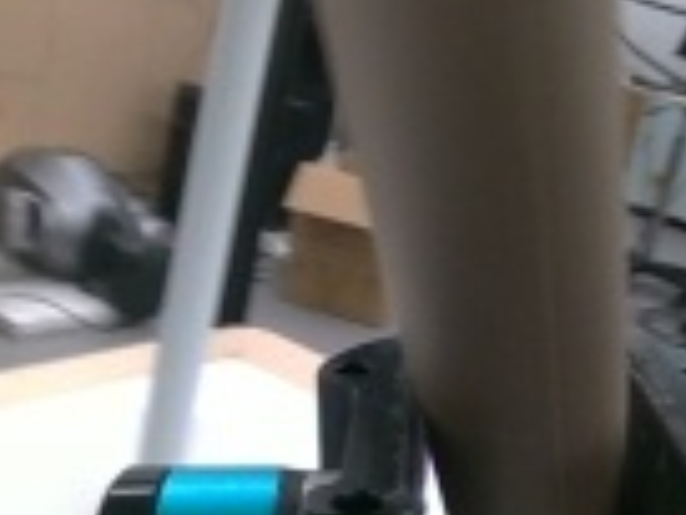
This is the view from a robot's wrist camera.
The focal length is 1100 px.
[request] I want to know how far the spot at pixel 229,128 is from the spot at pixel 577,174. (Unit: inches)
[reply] 13.0 in
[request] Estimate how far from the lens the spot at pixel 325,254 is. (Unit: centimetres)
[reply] 269.0 cm
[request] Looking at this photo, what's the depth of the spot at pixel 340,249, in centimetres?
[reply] 267.3 cm
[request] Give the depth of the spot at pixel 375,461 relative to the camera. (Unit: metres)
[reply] 0.078 m
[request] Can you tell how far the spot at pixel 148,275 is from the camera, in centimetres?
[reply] 244.1 cm
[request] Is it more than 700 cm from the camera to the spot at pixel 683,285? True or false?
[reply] False
